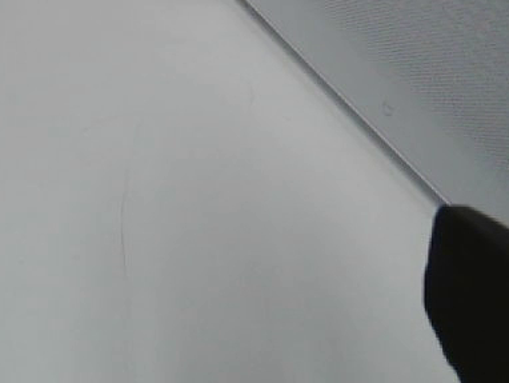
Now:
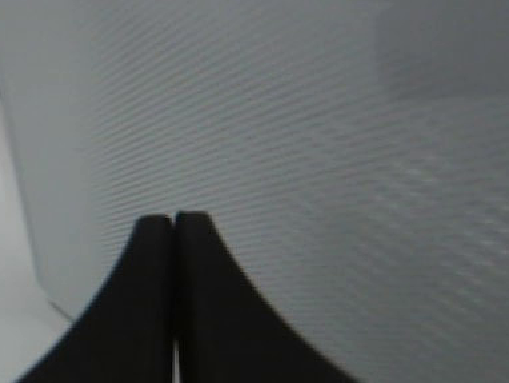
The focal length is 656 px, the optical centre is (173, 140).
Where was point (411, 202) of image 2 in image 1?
out of view
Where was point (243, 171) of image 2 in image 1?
out of view
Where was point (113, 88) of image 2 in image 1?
out of view
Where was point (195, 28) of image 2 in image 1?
out of view
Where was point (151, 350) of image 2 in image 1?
on the gripper
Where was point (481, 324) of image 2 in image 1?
out of view
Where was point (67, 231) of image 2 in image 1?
out of view
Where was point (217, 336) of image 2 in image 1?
on the gripper
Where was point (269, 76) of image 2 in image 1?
out of view
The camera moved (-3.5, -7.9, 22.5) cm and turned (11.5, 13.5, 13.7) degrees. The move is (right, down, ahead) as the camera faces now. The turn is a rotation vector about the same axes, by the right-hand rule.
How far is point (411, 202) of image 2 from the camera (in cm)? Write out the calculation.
Same point in image 1: out of view, so can't triangulate
Depth ≈ 14.3 cm
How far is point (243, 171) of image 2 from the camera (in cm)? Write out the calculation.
Same point in image 1: out of view, so can't triangulate
Depth ≈ 17.7 cm
